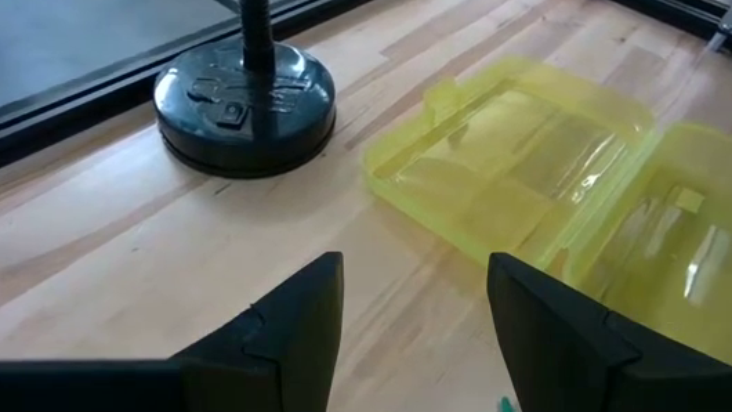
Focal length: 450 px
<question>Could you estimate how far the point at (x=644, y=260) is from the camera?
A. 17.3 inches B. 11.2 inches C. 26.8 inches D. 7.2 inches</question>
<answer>B</answer>
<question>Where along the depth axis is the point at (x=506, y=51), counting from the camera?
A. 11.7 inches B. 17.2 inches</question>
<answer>B</answer>
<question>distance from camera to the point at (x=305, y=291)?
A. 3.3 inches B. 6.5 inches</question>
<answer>A</answer>
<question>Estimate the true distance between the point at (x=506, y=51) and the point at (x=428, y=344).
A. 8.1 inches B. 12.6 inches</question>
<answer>B</answer>
